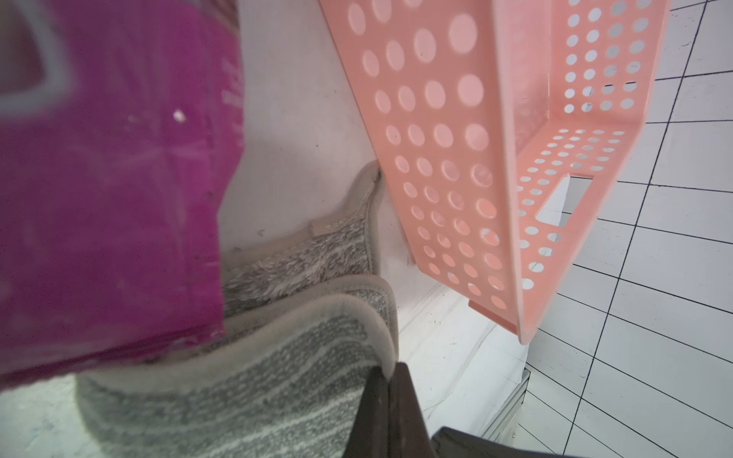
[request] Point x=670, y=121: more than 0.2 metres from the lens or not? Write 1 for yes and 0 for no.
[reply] 1
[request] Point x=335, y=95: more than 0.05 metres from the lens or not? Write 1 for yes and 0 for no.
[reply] 1
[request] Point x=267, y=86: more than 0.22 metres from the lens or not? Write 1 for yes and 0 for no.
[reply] 0
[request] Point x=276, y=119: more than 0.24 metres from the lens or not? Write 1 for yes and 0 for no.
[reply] 0
